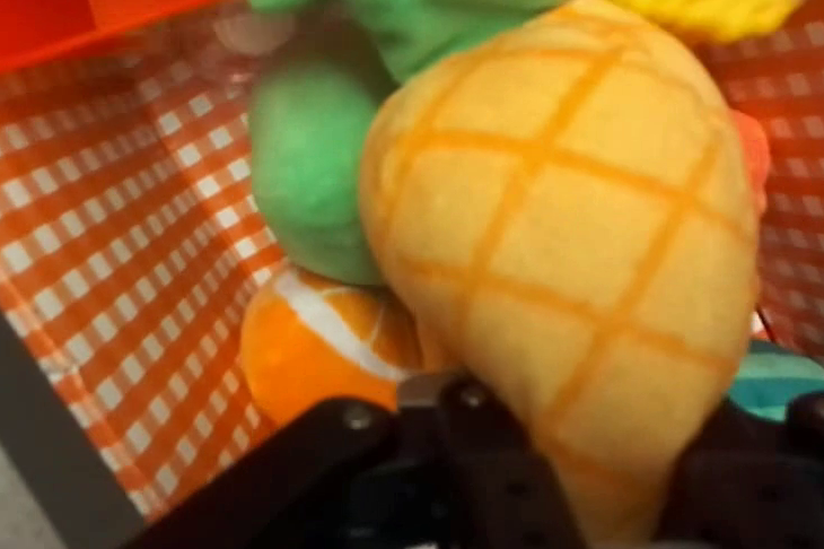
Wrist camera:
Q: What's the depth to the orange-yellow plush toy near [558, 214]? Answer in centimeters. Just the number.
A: 11.4
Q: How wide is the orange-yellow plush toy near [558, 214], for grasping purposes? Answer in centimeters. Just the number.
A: 5.0
